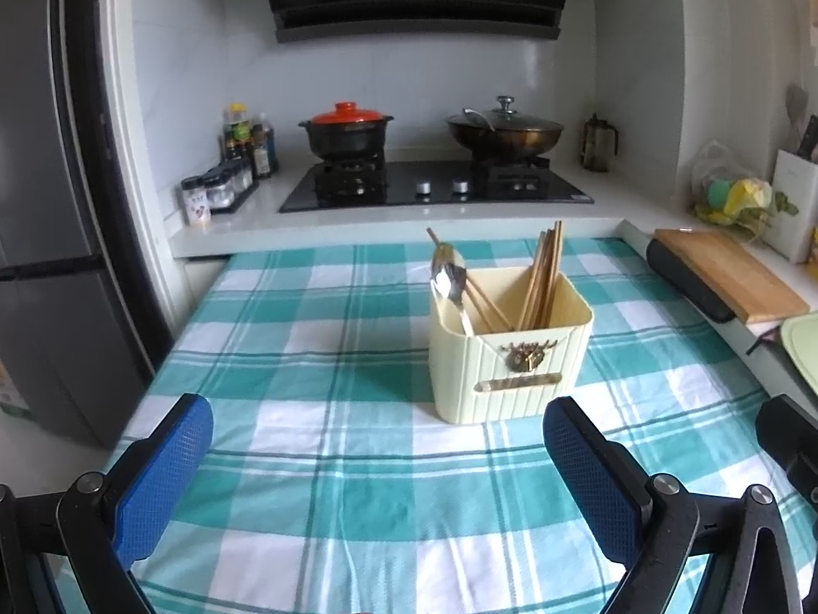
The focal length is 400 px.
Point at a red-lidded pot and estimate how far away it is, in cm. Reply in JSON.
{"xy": [341, 134], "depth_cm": 92.7}
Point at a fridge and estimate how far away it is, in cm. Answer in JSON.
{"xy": [77, 366], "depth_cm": 95.1}
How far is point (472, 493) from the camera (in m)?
0.33
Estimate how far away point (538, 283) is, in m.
0.44
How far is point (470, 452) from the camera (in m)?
0.38
